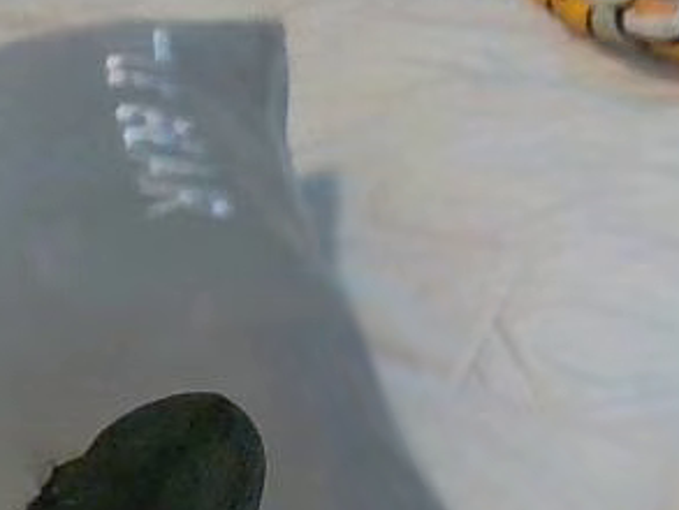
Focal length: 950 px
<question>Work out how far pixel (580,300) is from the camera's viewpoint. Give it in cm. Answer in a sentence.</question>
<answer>Pixel (580,300) appears at a camera distance of 39.8 centimeters.</answer>
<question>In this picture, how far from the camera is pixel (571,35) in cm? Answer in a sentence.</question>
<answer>Along the camera's viewing axis, pixel (571,35) is 55.0 centimeters out.</answer>
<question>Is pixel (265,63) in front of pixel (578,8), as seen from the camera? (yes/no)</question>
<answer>Yes.</answer>
